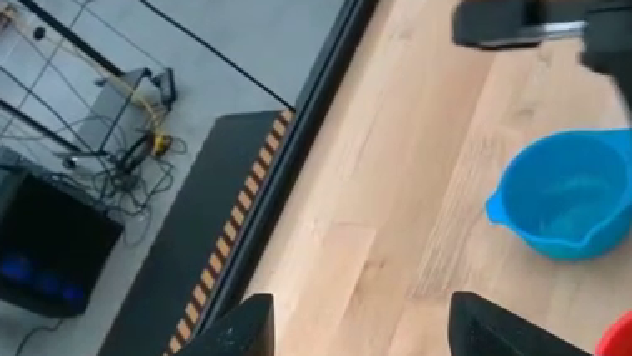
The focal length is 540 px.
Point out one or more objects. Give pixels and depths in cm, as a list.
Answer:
- light blue cup (559, 200): 33.5 cm

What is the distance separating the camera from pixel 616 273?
29.8 centimetres

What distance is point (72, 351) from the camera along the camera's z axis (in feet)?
7.326

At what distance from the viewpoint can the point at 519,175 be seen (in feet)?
1.072

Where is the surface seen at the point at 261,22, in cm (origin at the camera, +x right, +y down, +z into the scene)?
(-26.9, -76.3, 275.0)

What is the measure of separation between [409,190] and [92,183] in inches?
103.14

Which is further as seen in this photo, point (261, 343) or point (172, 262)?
point (172, 262)

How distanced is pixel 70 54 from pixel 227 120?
1411mm

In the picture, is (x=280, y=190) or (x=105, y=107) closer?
(x=280, y=190)

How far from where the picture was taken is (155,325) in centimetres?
189.0

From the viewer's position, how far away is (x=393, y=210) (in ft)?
1.384

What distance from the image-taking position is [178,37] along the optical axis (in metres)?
3.282

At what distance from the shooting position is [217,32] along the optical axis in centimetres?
301.8

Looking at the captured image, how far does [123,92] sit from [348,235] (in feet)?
9.051

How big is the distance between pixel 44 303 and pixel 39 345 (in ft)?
0.998

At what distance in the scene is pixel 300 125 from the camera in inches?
20.74

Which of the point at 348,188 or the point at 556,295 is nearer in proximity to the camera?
the point at 556,295

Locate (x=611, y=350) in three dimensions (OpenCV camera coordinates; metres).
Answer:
(0.126, 0.074, 0.224)
